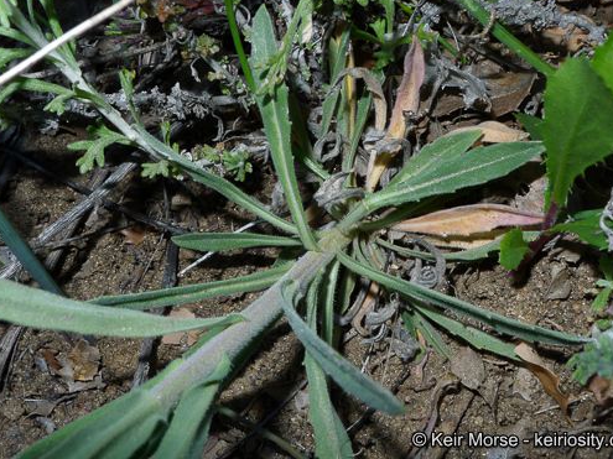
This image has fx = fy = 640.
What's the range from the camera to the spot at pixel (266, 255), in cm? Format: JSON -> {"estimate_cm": 25.5}
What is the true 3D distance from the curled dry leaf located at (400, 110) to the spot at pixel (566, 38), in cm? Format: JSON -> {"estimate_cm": 6.4}
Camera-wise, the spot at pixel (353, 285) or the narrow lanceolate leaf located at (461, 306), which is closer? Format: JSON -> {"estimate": "narrow lanceolate leaf located at (461, 306)"}
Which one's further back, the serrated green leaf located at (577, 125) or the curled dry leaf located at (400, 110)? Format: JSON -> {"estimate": "curled dry leaf"}
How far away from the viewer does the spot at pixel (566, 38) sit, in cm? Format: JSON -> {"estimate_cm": 22.6}
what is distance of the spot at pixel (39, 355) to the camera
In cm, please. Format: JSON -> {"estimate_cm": 25.1}
